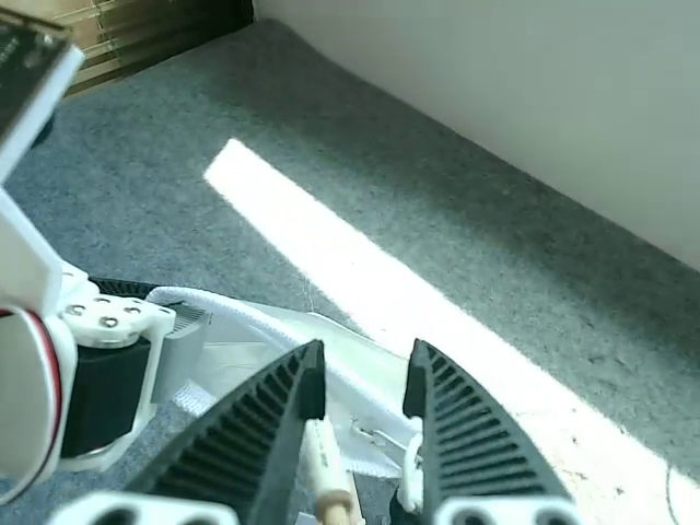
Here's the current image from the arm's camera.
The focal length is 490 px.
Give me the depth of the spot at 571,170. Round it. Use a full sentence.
The camera sees the spot at 571,170 at a depth of 47 centimeters.
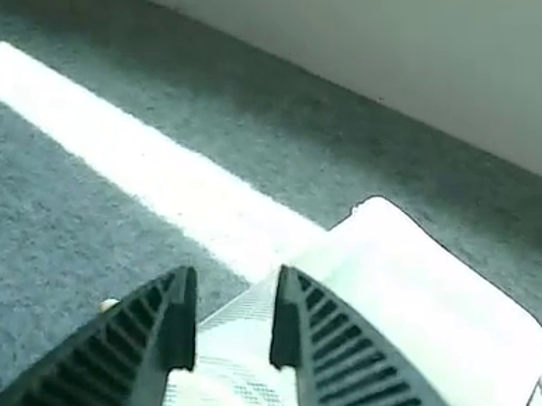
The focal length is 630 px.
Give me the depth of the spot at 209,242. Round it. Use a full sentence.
The camera sees the spot at 209,242 at a depth of 38 centimeters.
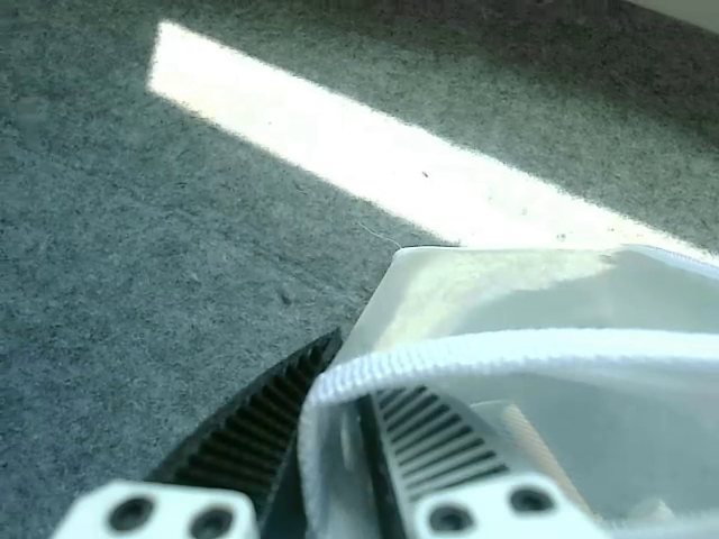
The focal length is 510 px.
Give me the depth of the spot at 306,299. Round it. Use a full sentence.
The camera sees the spot at 306,299 at a depth of 28 centimeters.
